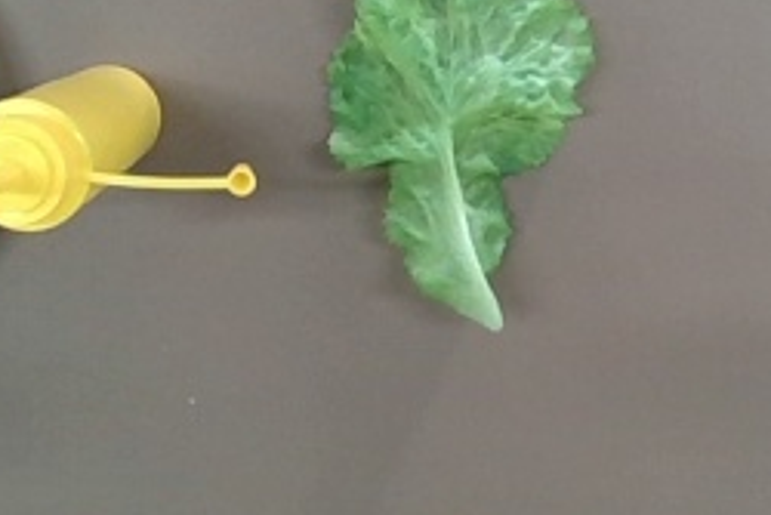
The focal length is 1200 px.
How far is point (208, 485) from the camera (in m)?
0.590
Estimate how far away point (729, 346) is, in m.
0.575
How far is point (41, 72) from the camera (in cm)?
55.4
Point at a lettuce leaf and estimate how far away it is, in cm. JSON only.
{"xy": [461, 63], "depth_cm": 53.5}
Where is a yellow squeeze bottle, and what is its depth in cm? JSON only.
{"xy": [38, 155], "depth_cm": 41.0}
